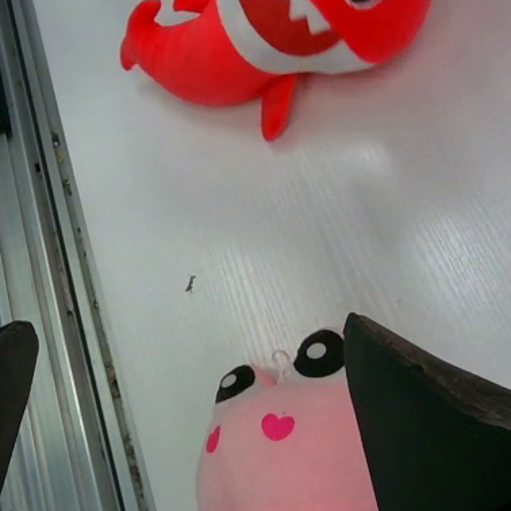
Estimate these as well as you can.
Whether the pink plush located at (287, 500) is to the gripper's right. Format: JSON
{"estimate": true}
